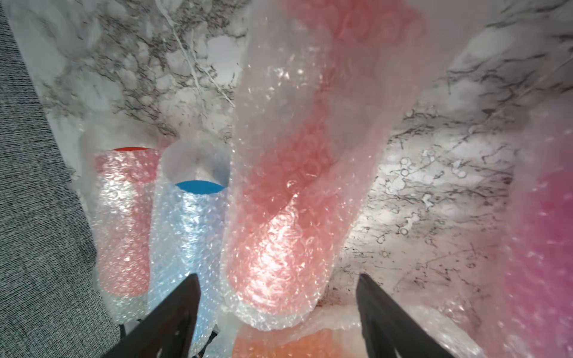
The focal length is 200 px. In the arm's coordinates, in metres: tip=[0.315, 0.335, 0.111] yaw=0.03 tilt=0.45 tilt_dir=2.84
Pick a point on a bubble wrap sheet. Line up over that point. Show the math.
Bubble wrap sheet: at (126, 169)
Spot straight below the gripper: (308, 236)
Error right in the image ≈ -0.182 m
Error up in the image ≈ 0.020 m
Image right, in the arm's axes = (cos(yaw), sin(yaw)) = (cos(0.03), sin(0.03)) = (1.000, 0.030)
Image up, in the arm's axes = (-sin(yaw), cos(yaw)) = (-0.030, 1.000)
Move = error right × image right + error up × image up = -0.182 × (1.000, 0.030) + 0.020 × (-0.030, 1.000) = (-0.183, 0.015) m
Target = tip + move = (0.315, 0.335) + (-0.183, 0.015) = (0.132, 0.350) m
Length of the move = √((-0.183)² + 0.015²) = 0.184 m
Already lined up (within 0.02 m)? 0.184 ≥ 0.02, so no
